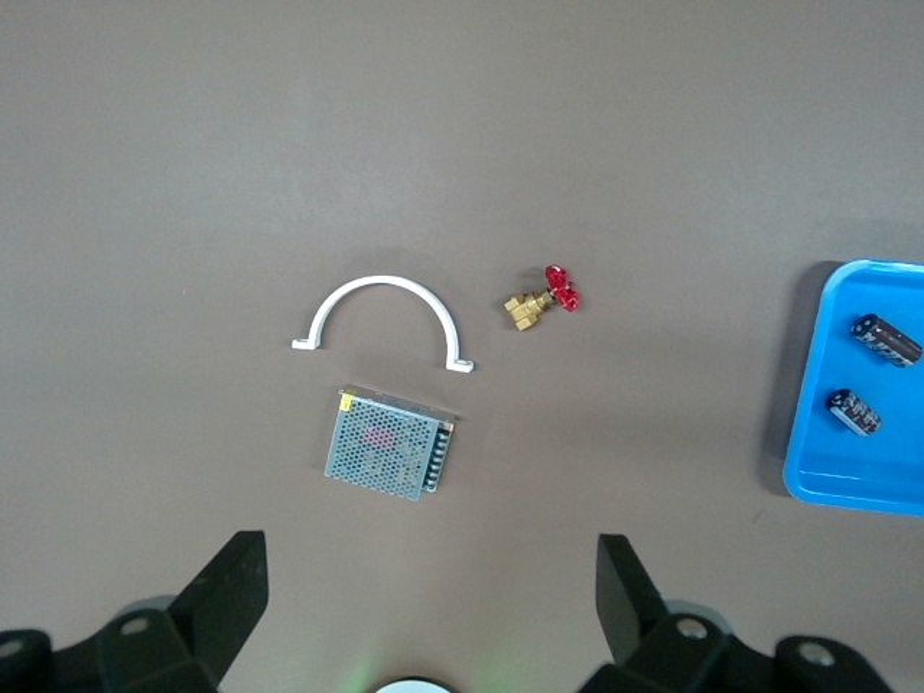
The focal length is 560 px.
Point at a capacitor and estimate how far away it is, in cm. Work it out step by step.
Location: (842, 403)
Opposite edges: (831, 393), (873, 430)
Apparent span = √((873 − 831)² + (430 − 393)²) = 56 px
Physical span ≈ 5.6 cm
Distance from the camera = focal length × physical span ÷ apparent span = 560 × 5.6 ÷ 56 = 56.0 cm
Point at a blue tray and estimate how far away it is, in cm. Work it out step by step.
Location: (842, 468)
Opposite edges: (853, 262), (853, 507)
Apparent span = 507 − 262 = 245 px
Physical span ≈ 26.3 cm
Distance from the camera = focal length × physical span ÷ apparent span = 560 × 26.3 ÷ 245 = 60.1 cm
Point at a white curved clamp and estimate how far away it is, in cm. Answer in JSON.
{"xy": [456, 364], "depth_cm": 60.5}
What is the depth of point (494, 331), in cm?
62.0
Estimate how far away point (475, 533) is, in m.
0.664
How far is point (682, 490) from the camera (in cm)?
63.9
